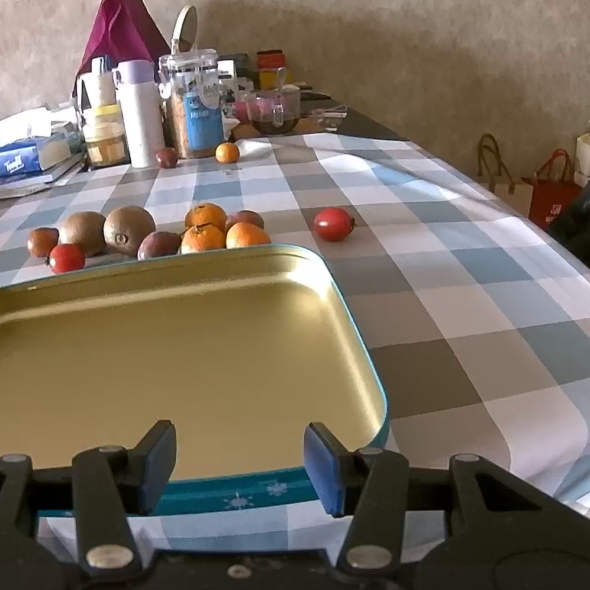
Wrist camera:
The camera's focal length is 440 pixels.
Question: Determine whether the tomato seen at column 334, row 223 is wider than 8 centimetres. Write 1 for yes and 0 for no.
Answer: 0

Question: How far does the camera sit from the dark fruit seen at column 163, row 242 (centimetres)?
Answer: 38.3

